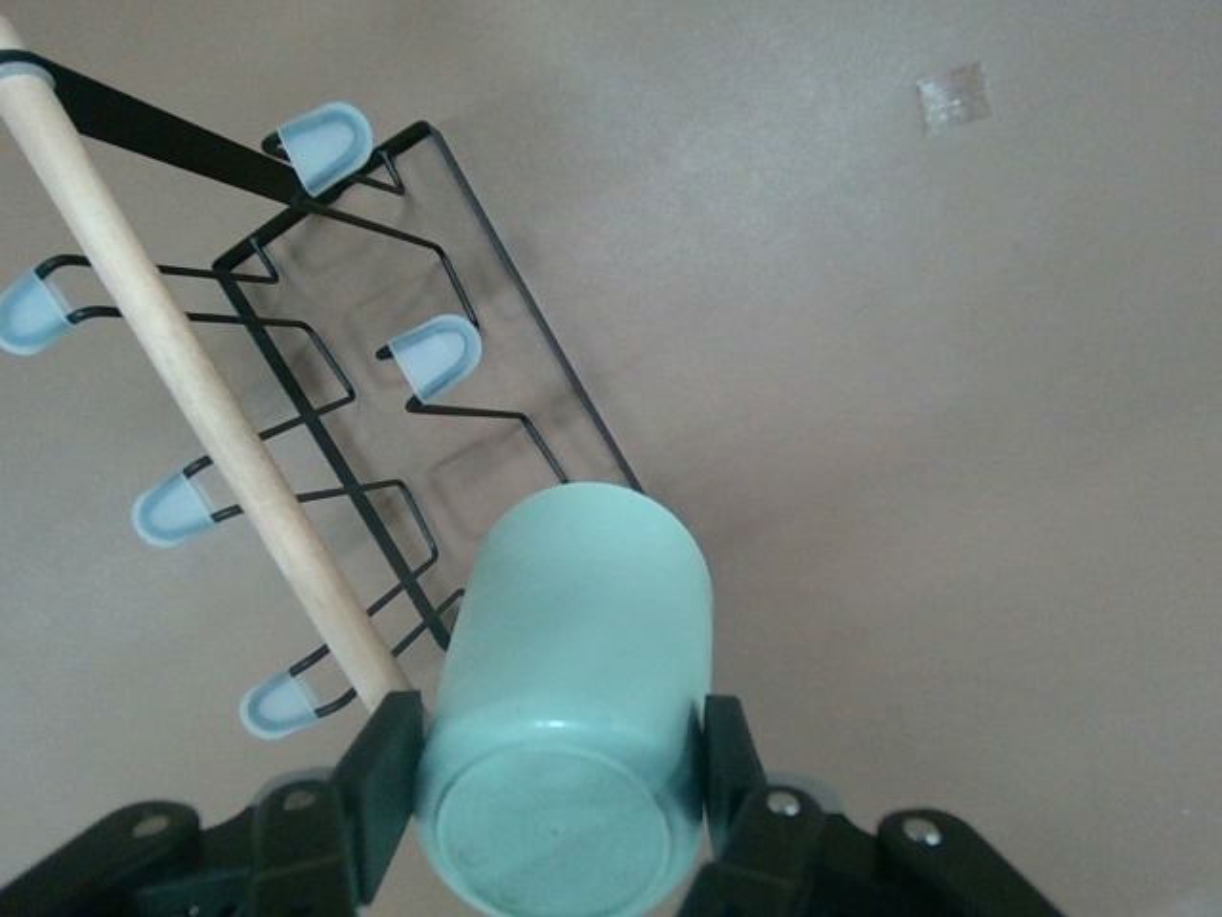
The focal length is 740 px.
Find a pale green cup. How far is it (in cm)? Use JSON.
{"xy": [558, 784], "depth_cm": 13.1}
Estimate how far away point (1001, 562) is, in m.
0.351
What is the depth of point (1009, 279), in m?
0.331
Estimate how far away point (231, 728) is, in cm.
41.5
